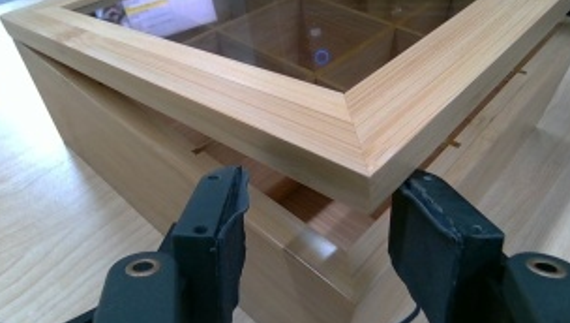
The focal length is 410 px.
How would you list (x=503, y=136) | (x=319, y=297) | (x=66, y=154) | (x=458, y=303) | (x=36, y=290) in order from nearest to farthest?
(x=458, y=303)
(x=319, y=297)
(x=503, y=136)
(x=36, y=290)
(x=66, y=154)

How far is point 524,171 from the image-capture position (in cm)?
24.9

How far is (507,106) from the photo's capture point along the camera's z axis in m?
0.173

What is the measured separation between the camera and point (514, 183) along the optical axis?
0.242 metres

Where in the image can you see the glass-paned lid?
[336, 92]

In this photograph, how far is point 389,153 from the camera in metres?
0.085

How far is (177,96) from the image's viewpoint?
120 millimetres

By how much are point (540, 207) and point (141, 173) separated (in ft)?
0.710

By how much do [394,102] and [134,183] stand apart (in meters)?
0.147

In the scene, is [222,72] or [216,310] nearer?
[216,310]

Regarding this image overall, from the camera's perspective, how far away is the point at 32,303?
0.615 feet

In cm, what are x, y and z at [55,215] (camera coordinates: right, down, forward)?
(-12.9, 3.0, 22.6)

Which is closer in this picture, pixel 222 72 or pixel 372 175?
pixel 372 175

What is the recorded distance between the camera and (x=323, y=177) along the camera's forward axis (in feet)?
0.293

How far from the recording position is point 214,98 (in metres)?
0.110

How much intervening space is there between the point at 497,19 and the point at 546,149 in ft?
0.506

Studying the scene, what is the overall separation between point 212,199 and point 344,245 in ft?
0.425

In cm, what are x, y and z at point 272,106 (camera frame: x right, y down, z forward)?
(-0.3, -1.4, 10.2)
